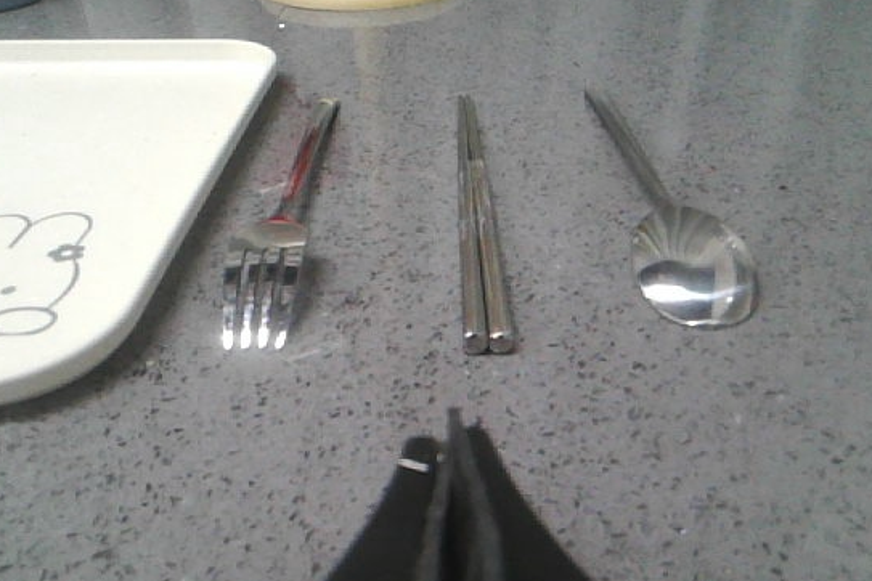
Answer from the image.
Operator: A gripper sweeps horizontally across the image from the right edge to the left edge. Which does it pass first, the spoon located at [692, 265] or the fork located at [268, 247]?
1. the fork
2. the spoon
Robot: 2
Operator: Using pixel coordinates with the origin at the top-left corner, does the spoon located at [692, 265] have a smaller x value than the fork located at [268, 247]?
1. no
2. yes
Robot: 1
